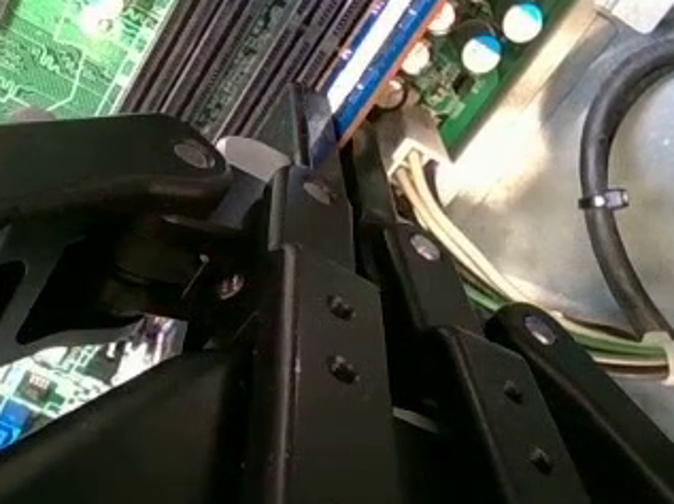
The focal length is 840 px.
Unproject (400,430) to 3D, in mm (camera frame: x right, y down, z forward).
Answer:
(7, 19, 94)

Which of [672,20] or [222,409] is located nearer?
[222,409]

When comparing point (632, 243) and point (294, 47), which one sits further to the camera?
point (632, 243)

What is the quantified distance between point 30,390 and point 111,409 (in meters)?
0.154

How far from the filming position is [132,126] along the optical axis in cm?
10.8

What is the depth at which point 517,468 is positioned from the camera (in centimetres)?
8.3

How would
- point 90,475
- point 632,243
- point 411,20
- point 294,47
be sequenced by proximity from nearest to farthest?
point 90,475
point 411,20
point 294,47
point 632,243

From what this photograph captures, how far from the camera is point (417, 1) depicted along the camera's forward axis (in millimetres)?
141

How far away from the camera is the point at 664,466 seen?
102 mm

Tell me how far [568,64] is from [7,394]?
160mm

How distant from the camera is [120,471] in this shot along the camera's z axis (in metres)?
0.069

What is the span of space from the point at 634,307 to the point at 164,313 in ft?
0.380

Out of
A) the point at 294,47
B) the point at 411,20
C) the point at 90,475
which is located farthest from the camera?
the point at 294,47

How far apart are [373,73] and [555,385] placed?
0.212ft

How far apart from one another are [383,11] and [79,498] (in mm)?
105

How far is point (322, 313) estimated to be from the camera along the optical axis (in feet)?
0.296

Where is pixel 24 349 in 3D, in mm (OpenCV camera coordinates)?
(-37, 11, 97)

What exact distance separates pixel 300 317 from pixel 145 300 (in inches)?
1.11

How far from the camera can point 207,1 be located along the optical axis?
15.9 cm

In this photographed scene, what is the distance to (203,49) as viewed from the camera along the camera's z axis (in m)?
0.164

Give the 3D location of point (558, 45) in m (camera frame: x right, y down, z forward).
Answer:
(0.048, -0.045, 0.182)

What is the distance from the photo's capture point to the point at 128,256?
0.104m

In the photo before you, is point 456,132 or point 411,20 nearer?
point 411,20
